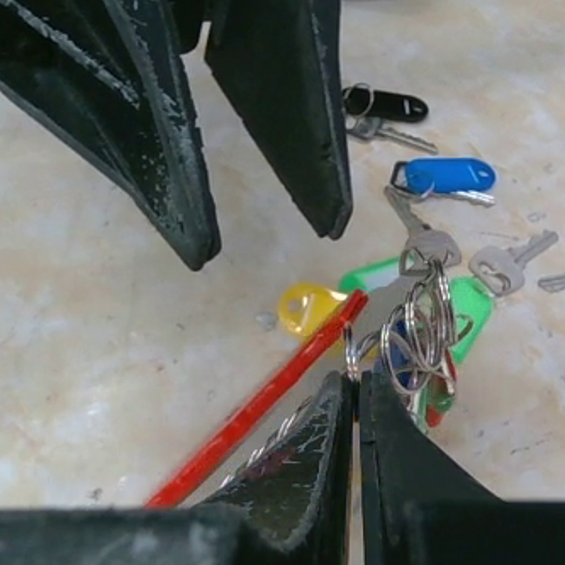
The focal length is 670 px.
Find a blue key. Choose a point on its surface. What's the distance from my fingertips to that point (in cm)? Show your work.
Where the fingertips would meet: pixel (363, 389), depth ≈ 14.9 cm
Blue key: pixel (445, 175), depth ≈ 33.0 cm
Ahead = object depth − fingertip depth = 33.0 − 14.9 = 18.1 cm
Right of the fingertips ≈ 3.6 cm
Down from the fingertips ≈ -8.1 cm
Distance = √(ahead² + right² + down²) = √(18.1² + 3.6² + (-8.1)²) = 20.2 cm
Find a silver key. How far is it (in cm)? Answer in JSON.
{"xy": [516, 258], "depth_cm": 31.4}
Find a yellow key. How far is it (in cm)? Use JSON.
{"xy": [306, 304], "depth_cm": 26.9}
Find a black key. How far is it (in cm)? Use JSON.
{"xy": [389, 104], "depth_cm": 35.4}
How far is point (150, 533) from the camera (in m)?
0.033
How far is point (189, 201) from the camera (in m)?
0.140
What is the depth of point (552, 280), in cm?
31.0
